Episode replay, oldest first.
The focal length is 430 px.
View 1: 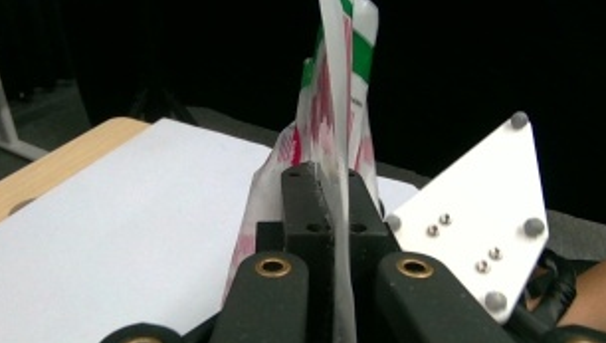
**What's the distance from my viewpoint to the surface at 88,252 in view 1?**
17.0 in.

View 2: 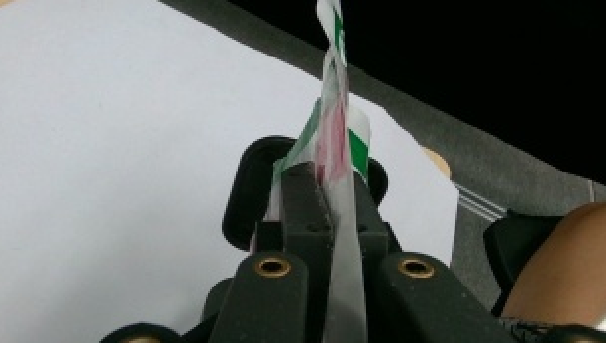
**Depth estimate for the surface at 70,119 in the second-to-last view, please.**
82.2 in.

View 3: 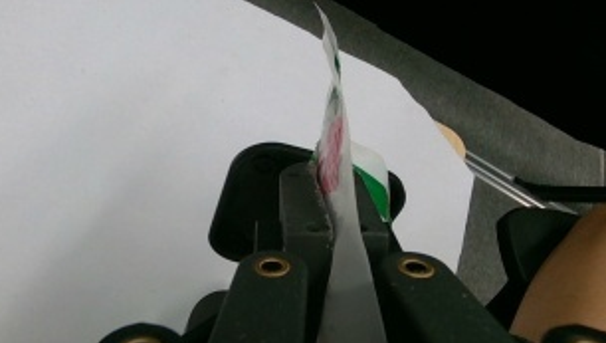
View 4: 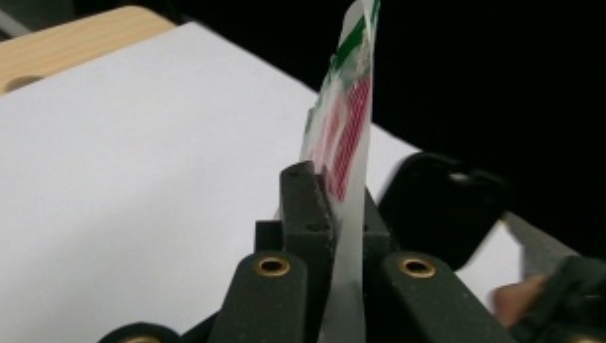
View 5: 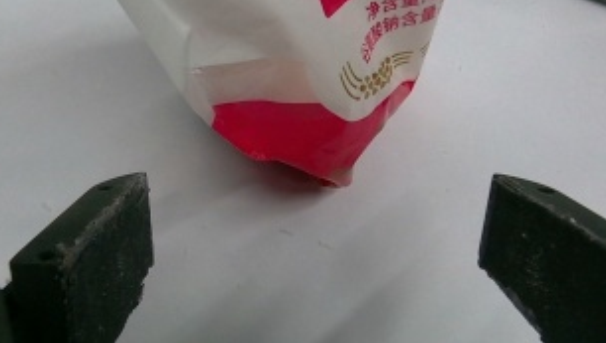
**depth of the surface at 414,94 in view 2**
59.9 in.

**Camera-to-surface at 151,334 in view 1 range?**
2.3 in.

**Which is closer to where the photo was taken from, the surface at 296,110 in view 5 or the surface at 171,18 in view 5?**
The surface at 171,18 in view 5.

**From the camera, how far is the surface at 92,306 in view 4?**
10.9 in.

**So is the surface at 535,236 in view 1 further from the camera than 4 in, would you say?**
Yes.

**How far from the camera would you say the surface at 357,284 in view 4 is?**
3.0 in.

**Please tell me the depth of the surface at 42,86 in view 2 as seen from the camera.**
14.7 in.

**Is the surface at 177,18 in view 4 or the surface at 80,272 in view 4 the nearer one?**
The surface at 80,272 in view 4.

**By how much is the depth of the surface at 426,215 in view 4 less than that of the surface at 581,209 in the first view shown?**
46.3 in.

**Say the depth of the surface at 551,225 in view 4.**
58.7 in.

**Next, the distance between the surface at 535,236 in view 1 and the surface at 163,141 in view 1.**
21.6 in.

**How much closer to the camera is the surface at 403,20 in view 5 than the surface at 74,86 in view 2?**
10.2 in.

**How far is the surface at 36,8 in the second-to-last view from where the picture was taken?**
68.5 in.

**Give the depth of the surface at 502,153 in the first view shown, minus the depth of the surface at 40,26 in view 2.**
-9.2 in.

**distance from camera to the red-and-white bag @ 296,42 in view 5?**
3.7 in.

